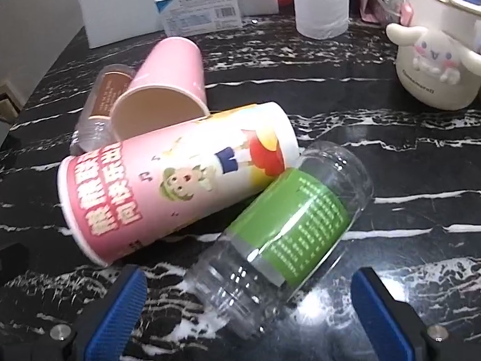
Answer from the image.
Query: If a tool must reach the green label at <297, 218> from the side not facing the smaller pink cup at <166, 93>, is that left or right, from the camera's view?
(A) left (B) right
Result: B
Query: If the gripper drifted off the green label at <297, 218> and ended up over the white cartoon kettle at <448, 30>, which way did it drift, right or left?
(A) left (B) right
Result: B
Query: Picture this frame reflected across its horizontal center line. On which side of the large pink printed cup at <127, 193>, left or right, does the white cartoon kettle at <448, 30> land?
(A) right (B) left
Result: A
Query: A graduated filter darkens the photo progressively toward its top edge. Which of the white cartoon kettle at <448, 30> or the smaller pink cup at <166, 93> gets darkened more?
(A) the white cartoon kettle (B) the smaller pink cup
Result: A
